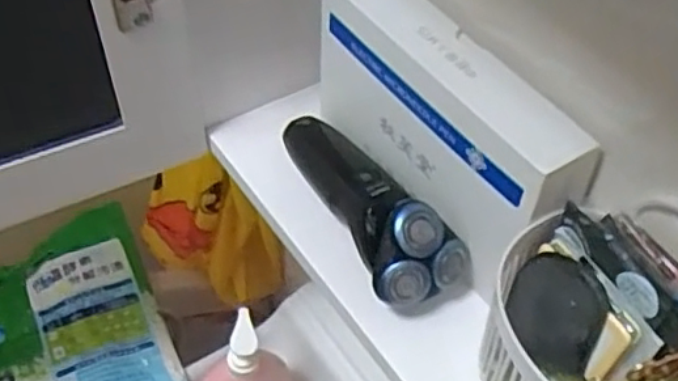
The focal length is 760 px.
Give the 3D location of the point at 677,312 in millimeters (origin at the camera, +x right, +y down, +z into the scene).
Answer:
(149, 54, 330)

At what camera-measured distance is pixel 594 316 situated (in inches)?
13.55

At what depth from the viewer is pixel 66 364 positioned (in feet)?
2.36

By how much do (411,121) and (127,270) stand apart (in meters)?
0.46

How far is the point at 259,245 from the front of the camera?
2.757 ft

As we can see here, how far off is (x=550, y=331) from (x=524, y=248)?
0.04 m

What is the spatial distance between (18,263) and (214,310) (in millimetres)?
214

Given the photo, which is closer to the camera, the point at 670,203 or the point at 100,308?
the point at 670,203

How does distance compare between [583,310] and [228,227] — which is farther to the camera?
[228,227]

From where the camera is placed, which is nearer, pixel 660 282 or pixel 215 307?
pixel 660 282

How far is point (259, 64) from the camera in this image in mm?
519

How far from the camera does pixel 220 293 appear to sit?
873 millimetres

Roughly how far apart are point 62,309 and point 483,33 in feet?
1.71

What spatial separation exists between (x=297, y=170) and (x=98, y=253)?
1.269 ft

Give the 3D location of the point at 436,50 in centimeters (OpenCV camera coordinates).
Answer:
(5.2, -7.4, 40.4)

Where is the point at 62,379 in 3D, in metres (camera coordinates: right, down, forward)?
(-0.253, 0.173, 0.709)

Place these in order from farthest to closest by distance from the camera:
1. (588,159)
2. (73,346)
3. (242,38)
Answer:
1. (73,346)
2. (242,38)
3. (588,159)

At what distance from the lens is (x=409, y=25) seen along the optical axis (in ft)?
1.38

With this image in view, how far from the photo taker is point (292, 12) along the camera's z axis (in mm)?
494

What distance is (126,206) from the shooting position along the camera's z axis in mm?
846

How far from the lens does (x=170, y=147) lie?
20.08 inches

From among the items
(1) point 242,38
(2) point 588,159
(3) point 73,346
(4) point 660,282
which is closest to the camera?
(4) point 660,282

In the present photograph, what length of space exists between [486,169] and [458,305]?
9.6 centimetres
